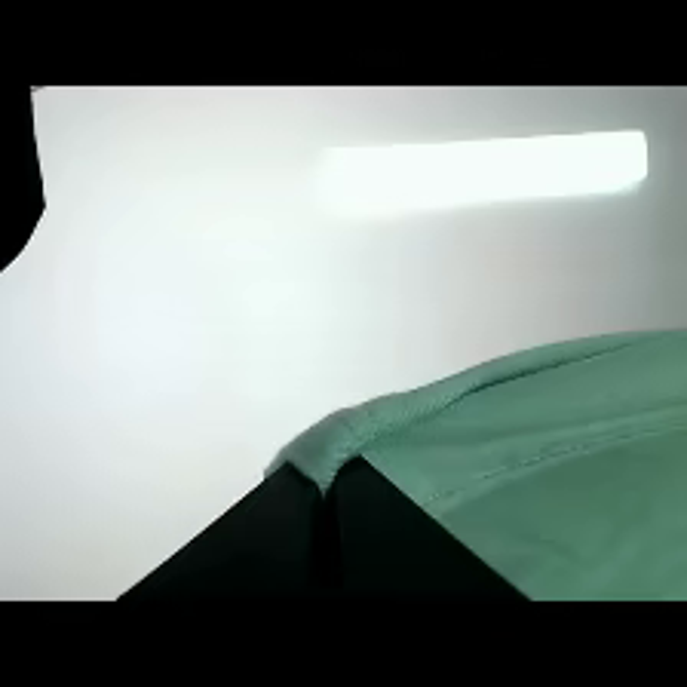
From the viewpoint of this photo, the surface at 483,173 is 44.2 cm away.
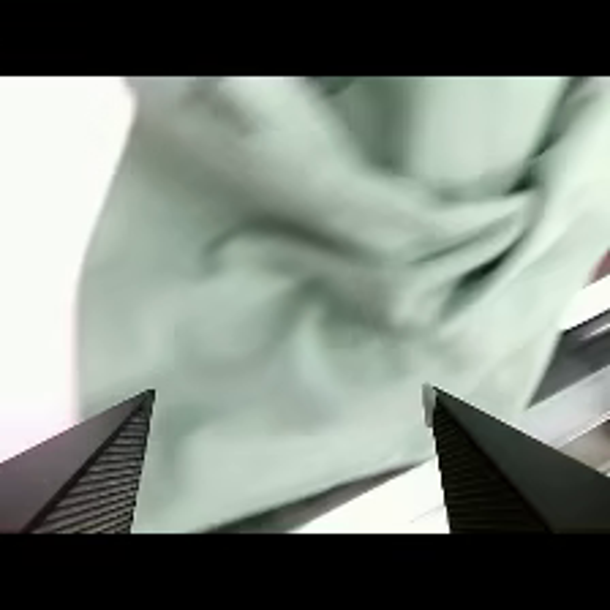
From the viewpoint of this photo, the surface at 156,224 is 24.2 cm away.
